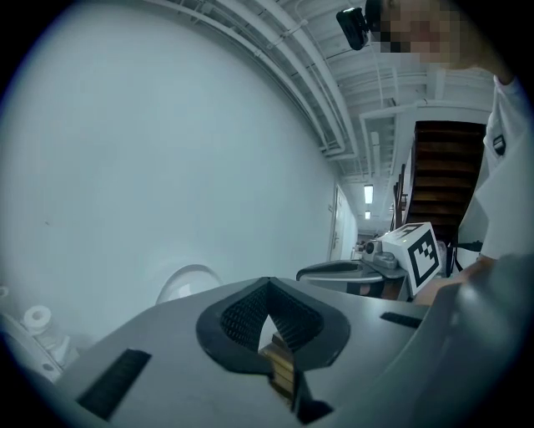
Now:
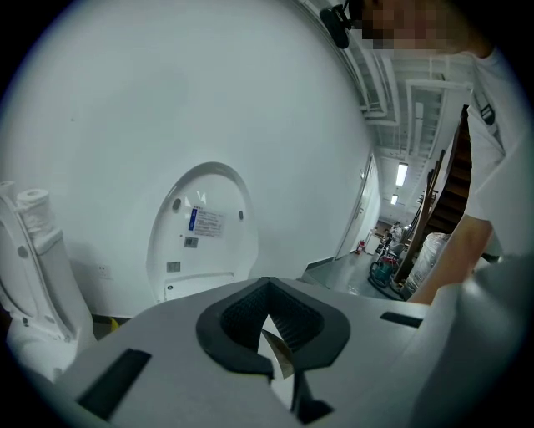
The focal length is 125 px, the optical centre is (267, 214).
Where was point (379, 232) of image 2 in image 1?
[361, 246]
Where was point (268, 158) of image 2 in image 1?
[235, 237]
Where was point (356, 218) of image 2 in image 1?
[334, 248]
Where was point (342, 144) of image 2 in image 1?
[306, 191]
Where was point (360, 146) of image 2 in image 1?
[324, 184]
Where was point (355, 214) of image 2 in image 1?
[332, 245]
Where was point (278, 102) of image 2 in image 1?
[237, 179]
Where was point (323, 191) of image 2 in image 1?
[295, 242]
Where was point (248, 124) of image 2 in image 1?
[211, 212]
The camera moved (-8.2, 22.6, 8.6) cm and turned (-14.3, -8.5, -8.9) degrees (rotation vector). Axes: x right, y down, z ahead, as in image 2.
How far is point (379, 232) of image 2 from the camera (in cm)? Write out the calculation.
Same point in image 1: (361, 246)
Lens distortion: too large to triangulate
Depth ≈ 403.0 cm
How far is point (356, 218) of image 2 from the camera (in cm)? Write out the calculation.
Same point in image 1: (334, 248)
Lens distortion: too large to triangulate
Depth ≈ 198.7 cm
